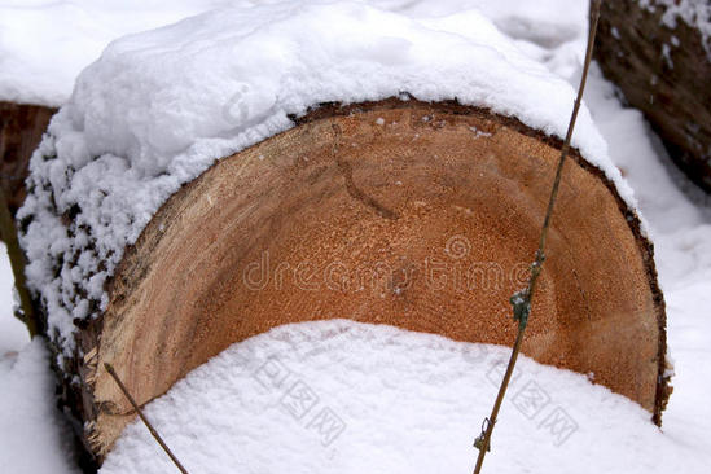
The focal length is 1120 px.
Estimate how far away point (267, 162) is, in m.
0.80
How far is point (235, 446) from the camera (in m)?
0.85
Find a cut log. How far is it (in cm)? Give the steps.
Position in the image: (381, 255)
Edges: (112, 281), (640, 229)
Size in the image = √((640 - 112)² + (281 - 229)²) = 531 px
True size ≈ 41.0 cm
Distance = focal length × true size / size in the image = 1120 × 41.0 / 531 = 86.5 cm
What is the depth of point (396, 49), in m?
0.82
